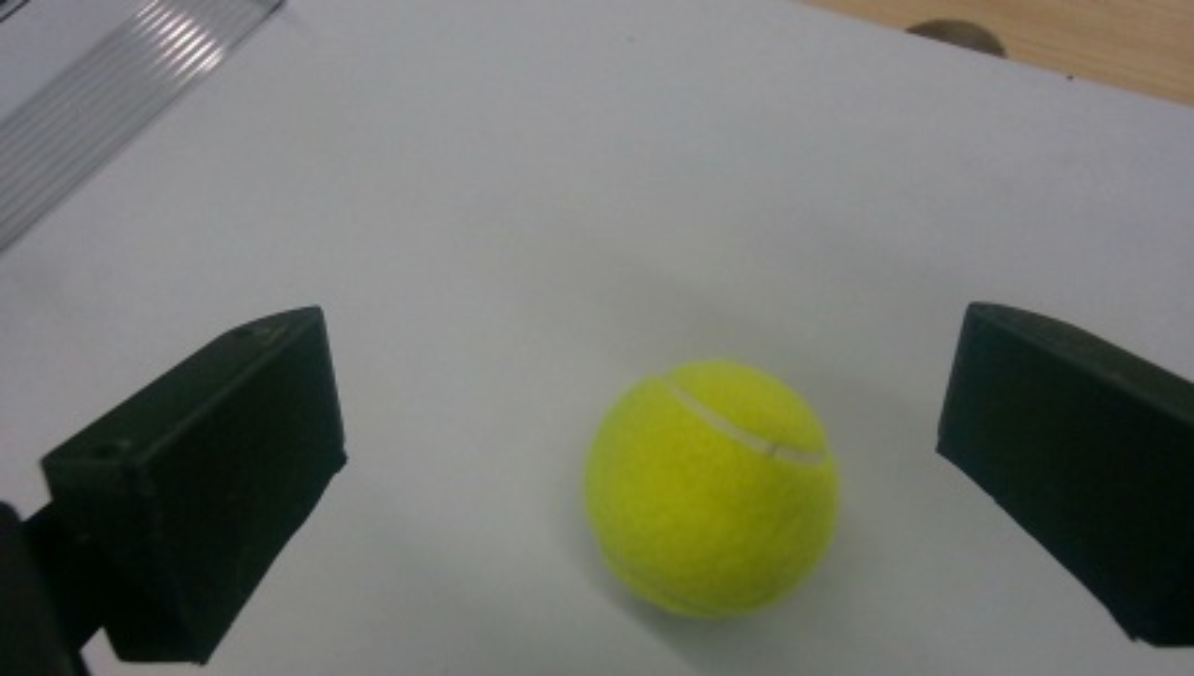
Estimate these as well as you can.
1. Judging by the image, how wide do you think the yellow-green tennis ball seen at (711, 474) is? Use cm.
6.0cm
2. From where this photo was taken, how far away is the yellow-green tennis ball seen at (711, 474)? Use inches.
5.3in
